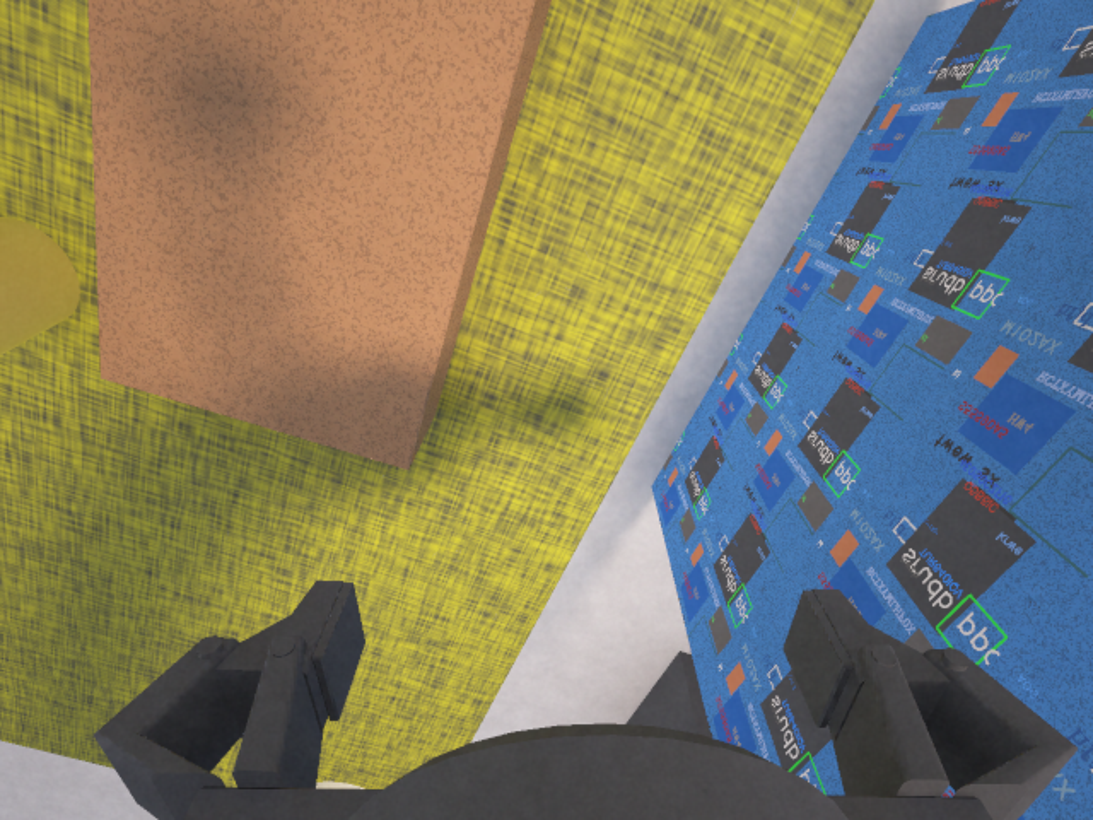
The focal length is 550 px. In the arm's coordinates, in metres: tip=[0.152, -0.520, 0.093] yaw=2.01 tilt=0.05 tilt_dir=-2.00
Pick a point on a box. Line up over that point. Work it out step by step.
Box: at (299, 202)
Where the gripper would land: (572, 379)
Offset right in the picture ≈ -0.096 m
Offset up in the picture ≈ 0.085 m
Picture right, in the arm's axes = (cos(yaw), sin(yaw)) = (cos(2.01), sin(2.01)) = (-0.425, 0.905)
Picture up, in the arm's axes = (-sin(yaw), cos(yaw)) = (-0.905, -0.425)
Move = offset right × picture right + offset up × picture up = -0.096 × (-0.425, 0.905) + 0.085 × (-0.905, -0.425) = (-0.036, -0.123) m
Target = tip + move = (0.152, -0.520) + (-0.036, -0.123) = (0.116, -0.643) m
Distance to move = √((-0.036)² + (-0.123)²) = 0.128 m
Lined up to begin with (within 0.02 m)? 0.128 ≥ 0.02, so no
